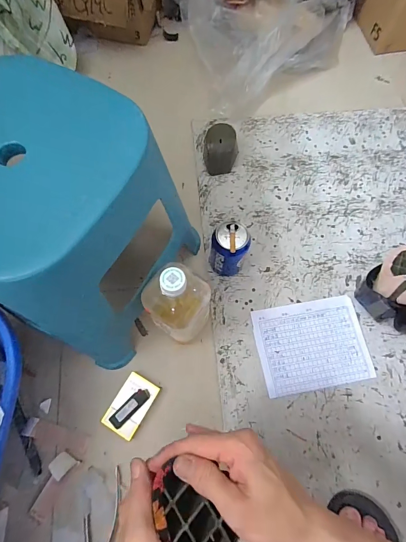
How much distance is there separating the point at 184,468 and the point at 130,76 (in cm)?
85.3

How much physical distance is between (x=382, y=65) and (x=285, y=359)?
0.814m

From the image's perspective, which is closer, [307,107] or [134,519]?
[134,519]

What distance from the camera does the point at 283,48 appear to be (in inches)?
27.79

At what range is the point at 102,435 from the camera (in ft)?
1.622

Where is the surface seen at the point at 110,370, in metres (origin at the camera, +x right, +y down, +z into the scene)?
(-0.159, 0.170, 0.527)

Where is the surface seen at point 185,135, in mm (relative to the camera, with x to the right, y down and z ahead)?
(-40, -314, 716)

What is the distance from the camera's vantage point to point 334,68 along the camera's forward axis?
2.621ft

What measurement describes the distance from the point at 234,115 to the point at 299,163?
19.4 centimetres

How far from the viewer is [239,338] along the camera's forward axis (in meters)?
0.553

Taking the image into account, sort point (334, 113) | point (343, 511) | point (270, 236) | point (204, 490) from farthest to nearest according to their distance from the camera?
point (334, 113) → point (270, 236) → point (343, 511) → point (204, 490)

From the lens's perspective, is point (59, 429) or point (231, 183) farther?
point (231, 183)

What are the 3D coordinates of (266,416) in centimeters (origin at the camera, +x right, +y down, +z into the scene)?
(10.4, 23.9, 50.7)

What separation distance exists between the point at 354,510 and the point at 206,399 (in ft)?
0.859

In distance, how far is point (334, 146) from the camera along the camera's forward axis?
708 millimetres

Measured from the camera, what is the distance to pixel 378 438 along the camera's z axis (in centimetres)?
50.2

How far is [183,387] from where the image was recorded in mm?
526

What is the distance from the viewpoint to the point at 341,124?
2.399ft

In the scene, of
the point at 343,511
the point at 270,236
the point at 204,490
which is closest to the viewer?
the point at 204,490

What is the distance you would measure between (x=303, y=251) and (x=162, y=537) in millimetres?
501

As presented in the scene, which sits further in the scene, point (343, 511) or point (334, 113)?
point (334, 113)

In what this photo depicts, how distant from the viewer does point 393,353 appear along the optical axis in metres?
0.547

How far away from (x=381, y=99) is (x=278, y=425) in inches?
31.67
